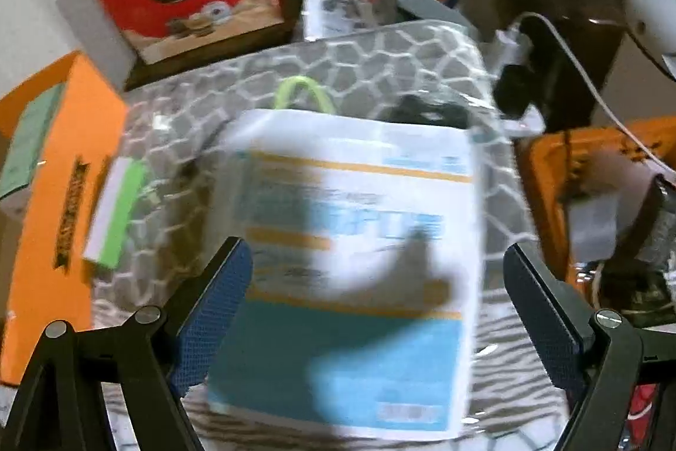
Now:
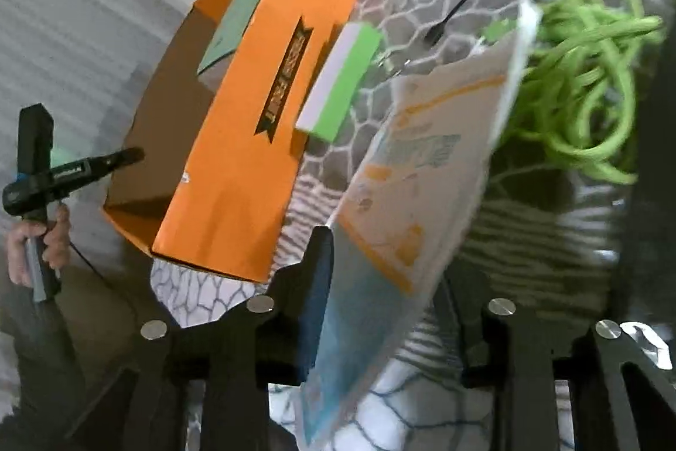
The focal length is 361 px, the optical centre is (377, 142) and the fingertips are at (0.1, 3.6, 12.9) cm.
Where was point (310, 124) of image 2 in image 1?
[95, 254]
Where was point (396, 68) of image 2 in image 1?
[159, 200]
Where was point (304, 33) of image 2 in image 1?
[81, 170]
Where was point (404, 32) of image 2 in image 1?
[164, 166]
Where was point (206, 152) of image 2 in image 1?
[21, 288]
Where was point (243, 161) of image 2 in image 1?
[49, 293]
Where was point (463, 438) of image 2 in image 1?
out of view
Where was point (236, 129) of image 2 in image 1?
[40, 265]
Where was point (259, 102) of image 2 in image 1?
[53, 239]
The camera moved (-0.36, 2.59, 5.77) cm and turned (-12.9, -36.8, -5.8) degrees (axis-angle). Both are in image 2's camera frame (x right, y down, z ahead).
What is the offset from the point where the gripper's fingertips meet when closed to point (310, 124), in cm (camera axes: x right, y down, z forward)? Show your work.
Same point in image 1: (95, 254)
Lens distortion: too large to triangulate
Estimated depth ≈ 25.4 cm
Right of the camera = (x - centre x) · depth / focal length = (310 - 377) · 25.4 / 361 = -4.7 cm
Down from the camera = (y - centre y) · depth / focal length = (124 - 142) · 25.4 / 361 = -1.3 cm
From the fingertips = (right, down, depth) - fingertips = (-4.7, -1.3, 25.4) - (0.1, 3.6, 12.9) = (-4.8, -4.9, 12.5) cm
Is that point where the fingertips would close? no
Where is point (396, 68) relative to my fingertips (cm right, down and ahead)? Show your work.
Same point in image 1: (159, 200)
Lens distortion: too large to triangulate
Estimated depth ≈ 25.5 cm
Right of the camera = (x - centre x) · depth / focal length = (396 - 377) · 25.5 / 361 = 1.3 cm
Down from the camera = (y - centre y) · depth / focal length = (68 - 142) · 25.5 / 361 = -5.2 cm
From the fingertips = (right, down, depth) - fingertips = (1.3, -5.2, 25.5) - (0.1, 3.6, 12.9) = (1.2, -8.8, 12.6) cm
Is that point where the fingertips would close? no
